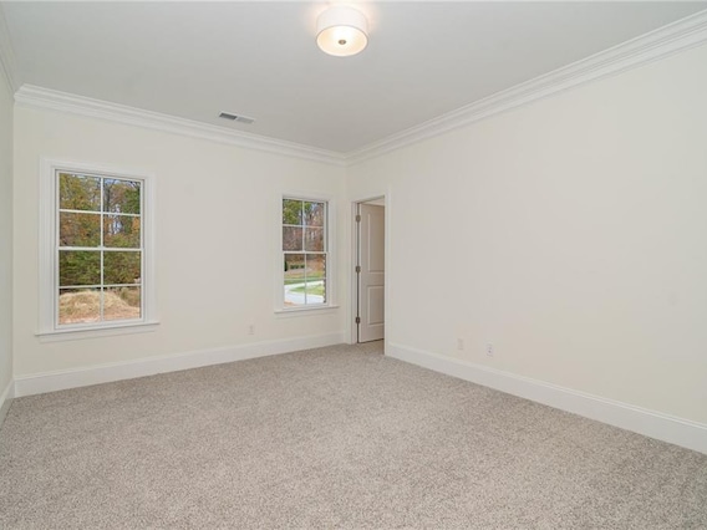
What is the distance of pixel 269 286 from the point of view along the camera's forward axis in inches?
195

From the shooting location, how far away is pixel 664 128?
272cm

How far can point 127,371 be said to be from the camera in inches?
155

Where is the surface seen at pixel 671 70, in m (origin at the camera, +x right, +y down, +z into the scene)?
(2.14, -1.31, 2.70)

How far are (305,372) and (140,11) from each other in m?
3.37

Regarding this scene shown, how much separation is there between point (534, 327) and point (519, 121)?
1843mm

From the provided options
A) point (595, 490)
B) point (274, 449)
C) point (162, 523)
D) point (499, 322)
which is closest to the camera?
point (162, 523)

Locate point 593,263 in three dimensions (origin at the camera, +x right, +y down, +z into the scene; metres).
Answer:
(1.84, -0.01, 3.08)

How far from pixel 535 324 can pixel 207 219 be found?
3554 mm

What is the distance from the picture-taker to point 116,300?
395 cm

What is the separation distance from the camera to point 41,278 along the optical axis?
3.48 metres

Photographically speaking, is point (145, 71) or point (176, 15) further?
point (145, 71)

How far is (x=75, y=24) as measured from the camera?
251cm

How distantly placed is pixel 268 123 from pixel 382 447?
3.47m

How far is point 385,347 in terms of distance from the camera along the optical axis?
5.03 meters

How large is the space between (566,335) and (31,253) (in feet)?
15.3

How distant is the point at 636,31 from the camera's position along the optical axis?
2.69m

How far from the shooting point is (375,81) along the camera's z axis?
3342 millimetres

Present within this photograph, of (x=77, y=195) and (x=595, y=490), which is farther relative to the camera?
(x=77, y=195)

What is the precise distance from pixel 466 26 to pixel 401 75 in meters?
0.73

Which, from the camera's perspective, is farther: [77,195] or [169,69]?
[77,195]

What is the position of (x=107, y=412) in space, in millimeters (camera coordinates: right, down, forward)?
(-1946, 1168, 3060)

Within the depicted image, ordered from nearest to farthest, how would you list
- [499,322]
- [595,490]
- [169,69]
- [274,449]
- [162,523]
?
[162,523] → [595,490] → [274,449] → [169,69] → [499,322]
